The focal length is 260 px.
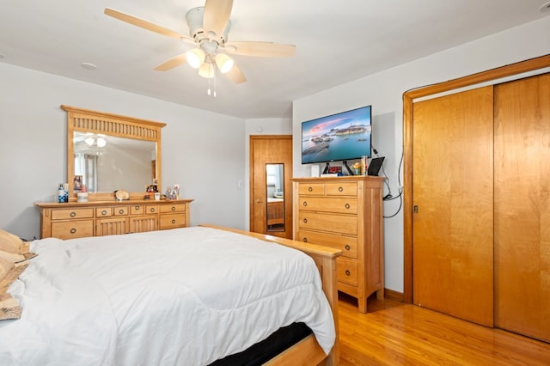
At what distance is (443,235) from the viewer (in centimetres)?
250

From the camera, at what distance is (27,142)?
2.88m

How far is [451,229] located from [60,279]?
9.39 ft

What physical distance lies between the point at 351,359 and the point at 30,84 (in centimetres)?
407

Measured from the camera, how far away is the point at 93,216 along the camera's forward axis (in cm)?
293

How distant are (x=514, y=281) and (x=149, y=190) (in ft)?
13.3

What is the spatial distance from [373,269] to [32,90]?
4131mm

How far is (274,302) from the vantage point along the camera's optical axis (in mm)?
1308

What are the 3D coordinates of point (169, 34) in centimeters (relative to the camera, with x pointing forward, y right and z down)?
(177, -70, -99)

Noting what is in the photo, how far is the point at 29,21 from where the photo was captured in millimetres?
2061

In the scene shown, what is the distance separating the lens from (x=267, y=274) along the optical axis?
4.35 ft

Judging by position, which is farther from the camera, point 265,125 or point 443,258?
point 265,125

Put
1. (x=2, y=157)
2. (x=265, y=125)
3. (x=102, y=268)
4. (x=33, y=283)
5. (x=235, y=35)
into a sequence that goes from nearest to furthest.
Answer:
(x=33, y=283) < (x=102, y=268) < (x=235, y=35) < (x=2, y=157) < (x=265, y=125)

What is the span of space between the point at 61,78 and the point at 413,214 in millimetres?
4205

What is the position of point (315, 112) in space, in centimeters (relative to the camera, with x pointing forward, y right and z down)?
(366, 56, -98)

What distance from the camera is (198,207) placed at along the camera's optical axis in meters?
4.28

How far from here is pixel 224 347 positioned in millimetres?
1092

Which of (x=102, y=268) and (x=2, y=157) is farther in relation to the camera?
(x=2, y=157)

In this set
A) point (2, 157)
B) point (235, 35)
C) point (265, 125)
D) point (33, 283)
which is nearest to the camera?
point (33, 283)

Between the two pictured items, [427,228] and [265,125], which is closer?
[427,228]

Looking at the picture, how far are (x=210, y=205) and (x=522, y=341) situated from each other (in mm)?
3920

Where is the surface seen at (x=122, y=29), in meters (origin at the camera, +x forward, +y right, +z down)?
(2.14, -1.24, -1.24)

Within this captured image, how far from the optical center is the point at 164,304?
0.97 m
